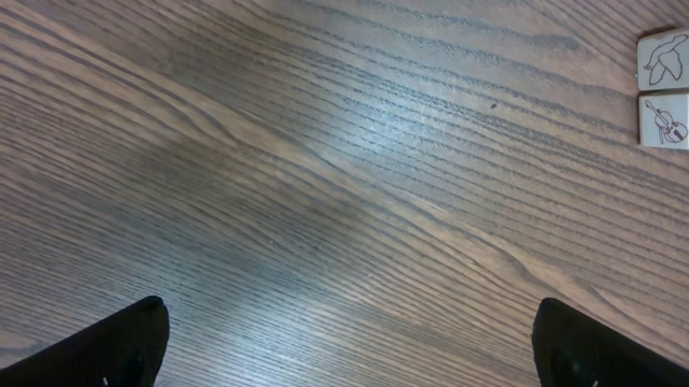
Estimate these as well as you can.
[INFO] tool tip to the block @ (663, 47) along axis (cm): 13.1
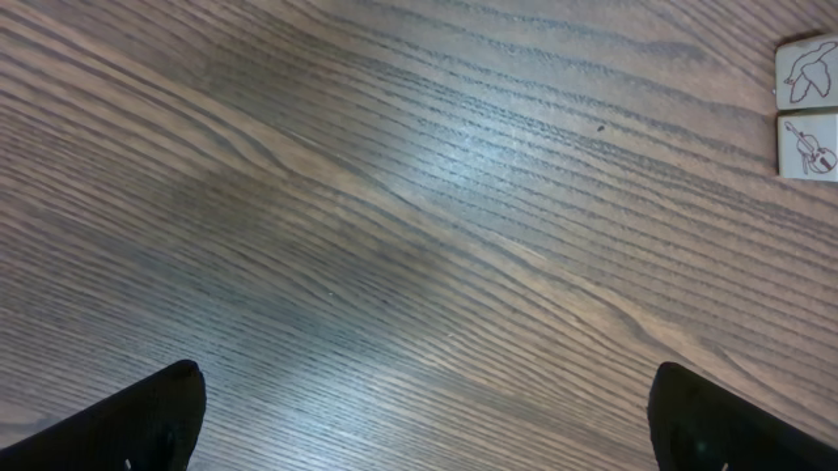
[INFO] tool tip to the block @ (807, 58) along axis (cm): 13.2
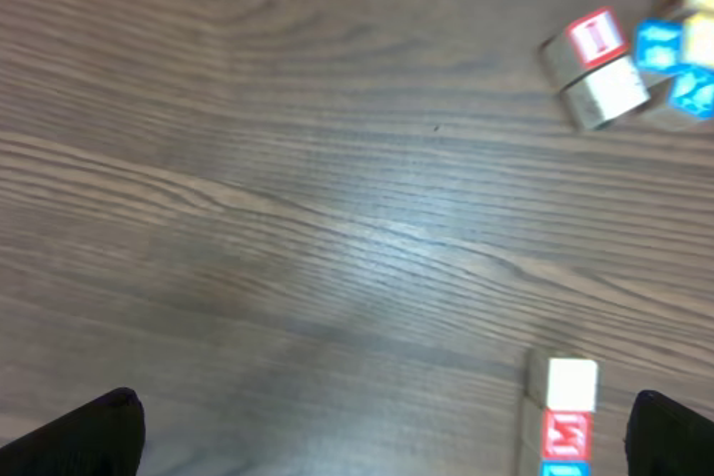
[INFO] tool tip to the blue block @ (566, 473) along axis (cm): 12.0
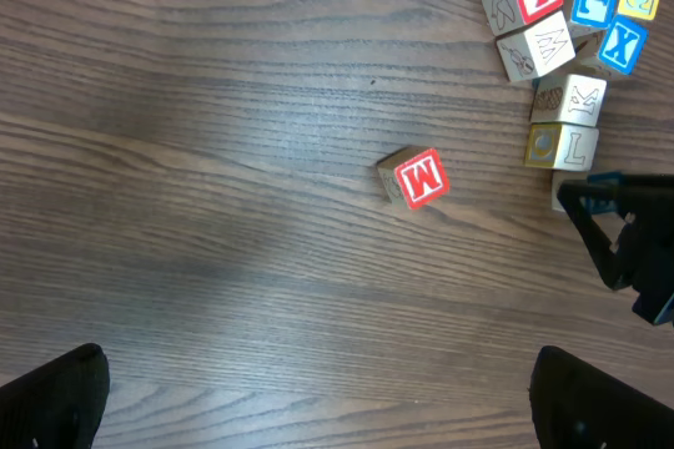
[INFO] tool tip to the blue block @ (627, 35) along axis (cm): 21.7
